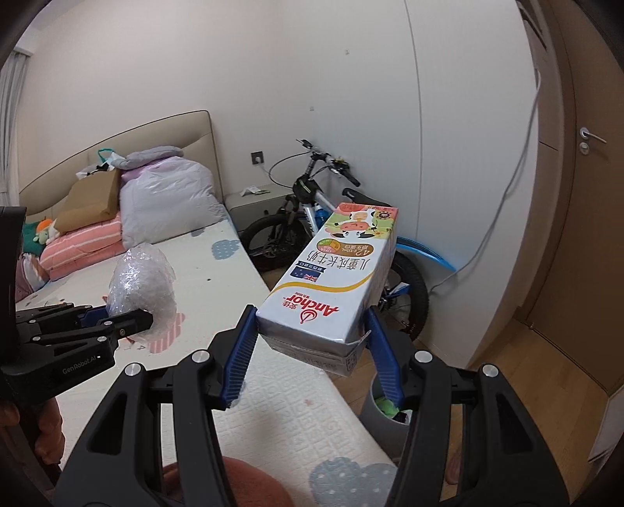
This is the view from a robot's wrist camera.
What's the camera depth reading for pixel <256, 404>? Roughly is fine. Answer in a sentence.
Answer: The range from the camera to pixel <256, 404> is 12 inches.
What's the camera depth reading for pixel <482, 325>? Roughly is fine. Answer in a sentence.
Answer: The range from the camera to pixel <482, 325> is 24 inches.
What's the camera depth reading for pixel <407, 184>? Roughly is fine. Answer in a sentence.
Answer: The range from the camera to pixel <407, 184> is 31 inches.
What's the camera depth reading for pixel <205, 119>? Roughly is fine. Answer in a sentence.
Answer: The range from the camera to pixel <205, 119> is 49 inches.
